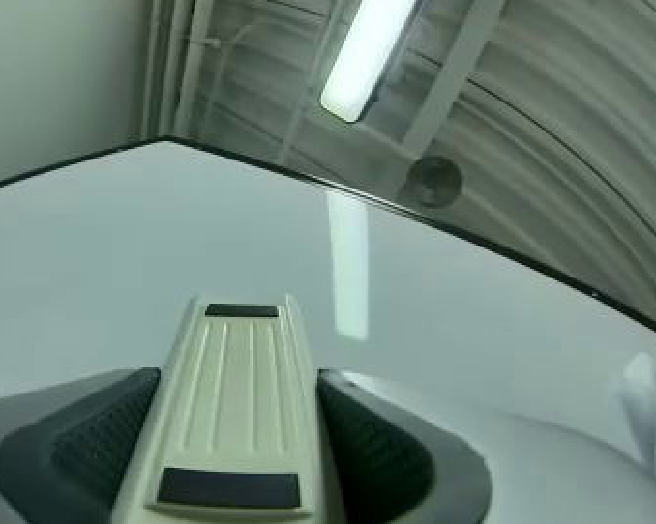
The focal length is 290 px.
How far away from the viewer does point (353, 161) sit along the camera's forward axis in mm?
1551

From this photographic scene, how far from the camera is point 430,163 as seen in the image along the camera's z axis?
107.4cm

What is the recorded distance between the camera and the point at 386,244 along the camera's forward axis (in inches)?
10.76

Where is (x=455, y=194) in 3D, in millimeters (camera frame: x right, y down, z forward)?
(485, -240, 1098)

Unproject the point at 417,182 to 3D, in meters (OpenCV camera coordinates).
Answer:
(0.348, -0.294, 1.125)

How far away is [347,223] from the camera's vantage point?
291 millimetres

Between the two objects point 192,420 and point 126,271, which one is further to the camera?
point 126,271

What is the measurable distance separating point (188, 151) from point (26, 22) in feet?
5.003

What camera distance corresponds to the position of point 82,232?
0.185 meters

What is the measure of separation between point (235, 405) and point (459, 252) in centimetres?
26.2

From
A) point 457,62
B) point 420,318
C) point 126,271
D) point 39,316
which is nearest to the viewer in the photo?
point 39,316

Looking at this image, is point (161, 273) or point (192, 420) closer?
point (192, 420)

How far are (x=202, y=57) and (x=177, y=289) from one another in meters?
1.669

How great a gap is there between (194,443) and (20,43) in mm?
1864

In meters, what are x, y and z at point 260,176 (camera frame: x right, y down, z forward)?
(-0.082, -0.107, 0.350)

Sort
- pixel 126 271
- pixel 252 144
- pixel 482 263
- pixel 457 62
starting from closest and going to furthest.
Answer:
pixel 126 271, pixel 482 263, pixel 457 62, pixel 252 144

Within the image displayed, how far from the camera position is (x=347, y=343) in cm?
17.3

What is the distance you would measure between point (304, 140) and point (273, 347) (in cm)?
164.1

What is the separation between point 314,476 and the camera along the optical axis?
78 millimetres

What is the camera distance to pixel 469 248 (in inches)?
11.95

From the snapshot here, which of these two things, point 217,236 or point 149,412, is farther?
point 217,236

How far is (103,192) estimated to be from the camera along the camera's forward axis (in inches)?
9.67

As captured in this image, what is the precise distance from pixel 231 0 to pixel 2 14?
4.173 feet
